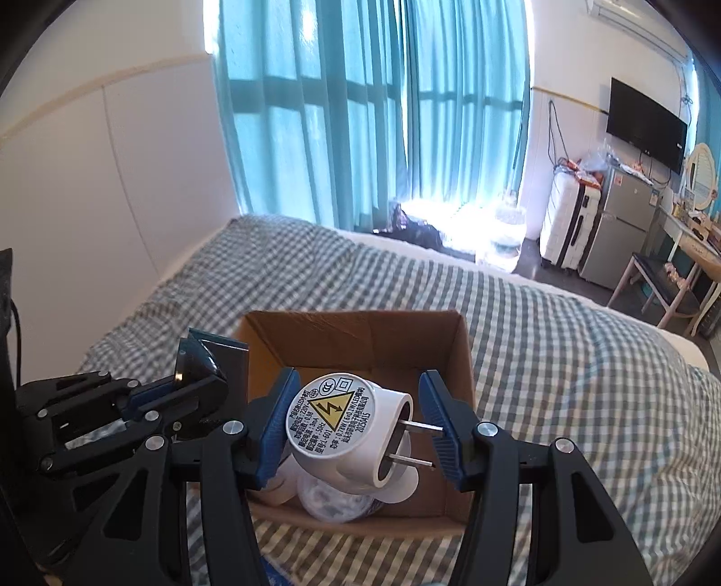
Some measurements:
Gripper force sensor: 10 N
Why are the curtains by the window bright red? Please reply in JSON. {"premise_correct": false, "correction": "The curtains are blue-turquoise, not red."}
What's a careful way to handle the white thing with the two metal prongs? Grip it by its white plastic body and avoid bending or touching the metal prongs.
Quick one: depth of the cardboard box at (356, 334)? ~11.0 in.
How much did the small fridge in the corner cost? Can't tell from a photo.
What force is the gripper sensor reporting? 10 N
